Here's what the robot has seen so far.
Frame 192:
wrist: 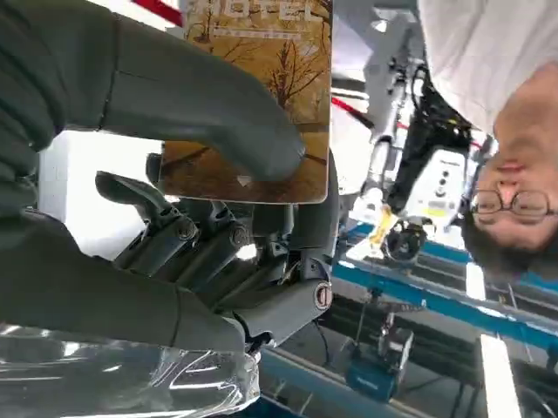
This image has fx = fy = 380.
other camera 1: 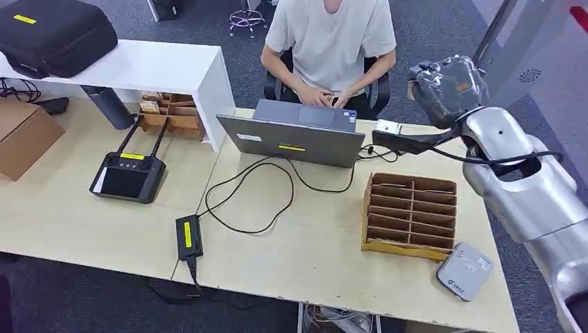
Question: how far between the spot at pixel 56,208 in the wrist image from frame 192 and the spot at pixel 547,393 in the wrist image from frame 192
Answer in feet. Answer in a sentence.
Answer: Measured point to point, the spot at pixel 56,208 in the wrist image from frame 192 and the spot at pixel 547,393 in the wrist image from frame 192 are 14.3 ft apart.

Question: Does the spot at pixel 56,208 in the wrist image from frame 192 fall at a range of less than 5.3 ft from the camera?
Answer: no

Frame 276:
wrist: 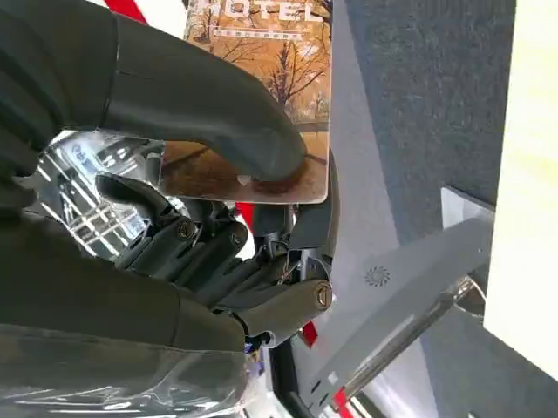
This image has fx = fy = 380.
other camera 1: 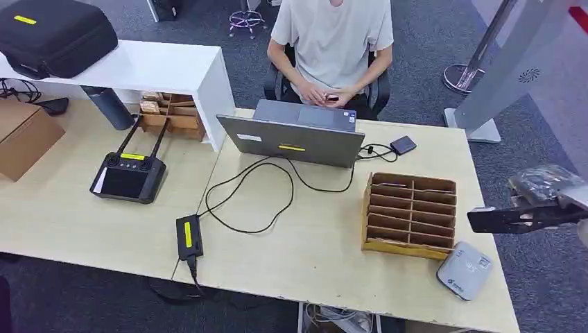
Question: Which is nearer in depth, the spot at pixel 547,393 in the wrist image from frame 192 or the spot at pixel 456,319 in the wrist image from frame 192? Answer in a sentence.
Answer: Checking the spot at pixel 547,393 in the wrist image from frame 192 against the spot at pixel 456,319 in the wrist image from frame 192, the one with less depth is the spot at pixel 547,393 in the wrist image from frame 192.

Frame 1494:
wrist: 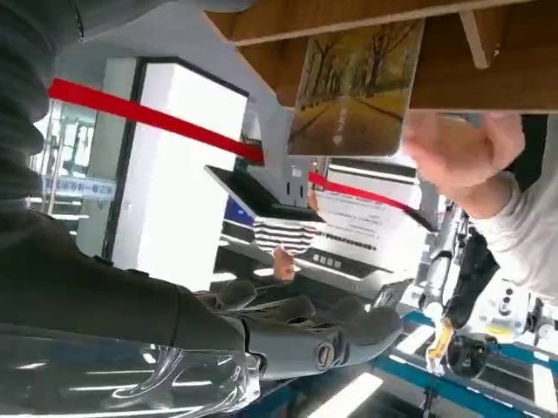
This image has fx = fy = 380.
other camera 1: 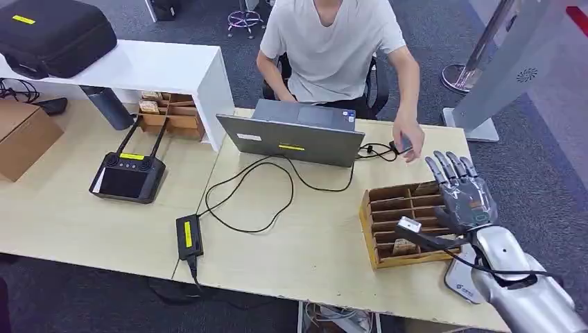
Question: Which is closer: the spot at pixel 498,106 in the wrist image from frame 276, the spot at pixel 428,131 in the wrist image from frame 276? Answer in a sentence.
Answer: Of the spot at pixel 498,106 in the wrist image from frame 276 and the spot at pixel 428,131 in the wrist image from frame 276, the shallower in depth is the spot at pixel 498,106 in the wrist image from frame 276.

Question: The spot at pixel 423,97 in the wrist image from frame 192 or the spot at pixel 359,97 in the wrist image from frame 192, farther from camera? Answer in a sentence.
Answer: Between the spot at pixel 423,97 in the wrist image from frame 192 and the spot at pixel 359,97 in the wrist image from frame 192, the one lying at greater depth is the spot at pixel 359,97 in the wrist image from frame 192.

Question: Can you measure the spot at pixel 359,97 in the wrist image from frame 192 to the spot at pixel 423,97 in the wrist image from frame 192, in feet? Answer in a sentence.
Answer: The vector from the spot at pixel 359,97 in the wrist image from frame 192 to the spot at pixel 423,97 in the wrist image from frame 192 has a length of 18.4 ft.

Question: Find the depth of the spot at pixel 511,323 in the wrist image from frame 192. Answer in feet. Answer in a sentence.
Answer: The photo places the spot at pixel 511,323 in the wrist image from frame 192 at a depth of 12.4 ft.

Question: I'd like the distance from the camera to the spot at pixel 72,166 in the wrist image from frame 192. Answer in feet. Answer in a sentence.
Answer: Measured from the camera, the spot at pixel 72,166 in the wrist image from frame 192 is 10.3 ft away.

